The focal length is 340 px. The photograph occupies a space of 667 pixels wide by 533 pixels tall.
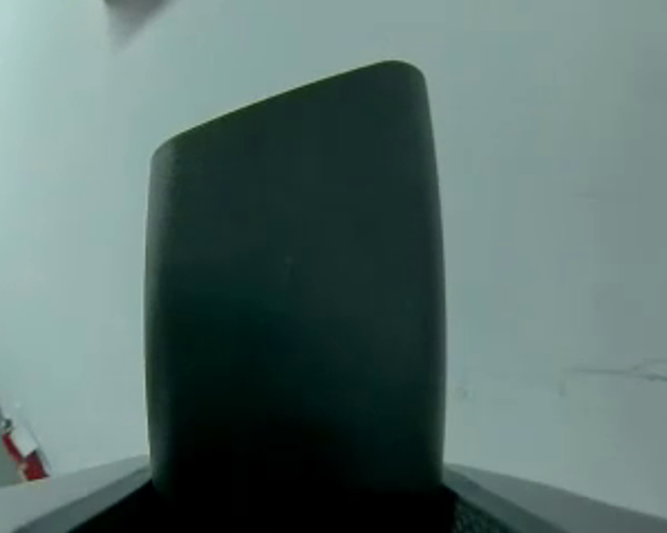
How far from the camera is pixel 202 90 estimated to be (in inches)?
8.46

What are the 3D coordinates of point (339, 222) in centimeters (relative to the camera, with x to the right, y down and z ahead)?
(0.1, -0.9, 6.9)

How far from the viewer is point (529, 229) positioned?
5.67 inches

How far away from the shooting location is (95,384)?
390 millimetres

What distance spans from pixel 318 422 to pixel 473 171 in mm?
133

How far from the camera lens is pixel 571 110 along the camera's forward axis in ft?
0.414

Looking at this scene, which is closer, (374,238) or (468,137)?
(374,238)

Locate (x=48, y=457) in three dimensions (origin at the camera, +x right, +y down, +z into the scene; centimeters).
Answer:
(-86.9, 58.4, 73.5)

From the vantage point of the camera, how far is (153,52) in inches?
9.03

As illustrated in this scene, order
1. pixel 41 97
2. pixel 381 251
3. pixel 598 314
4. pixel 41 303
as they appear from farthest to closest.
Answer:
pixel 41 303, pixel 41 97, pixel 598 314, pixel 381 251

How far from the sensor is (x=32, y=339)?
19.75 inches

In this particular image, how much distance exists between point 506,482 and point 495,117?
14.4 centimetres

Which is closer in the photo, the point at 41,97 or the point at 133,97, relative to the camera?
the point at 133,97

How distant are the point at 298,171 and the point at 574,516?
0.094 m

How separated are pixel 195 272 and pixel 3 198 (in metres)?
0.719

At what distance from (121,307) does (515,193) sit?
35.4 cm

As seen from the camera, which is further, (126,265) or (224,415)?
(126,265)

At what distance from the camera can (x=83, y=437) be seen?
1.581 feet

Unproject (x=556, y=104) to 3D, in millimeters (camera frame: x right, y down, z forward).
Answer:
(98, -71, 129)

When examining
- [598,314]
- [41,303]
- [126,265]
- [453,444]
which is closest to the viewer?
[598,314]

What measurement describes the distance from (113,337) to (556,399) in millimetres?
410

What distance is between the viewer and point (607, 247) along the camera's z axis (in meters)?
0.129

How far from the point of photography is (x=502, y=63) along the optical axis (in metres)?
0.135
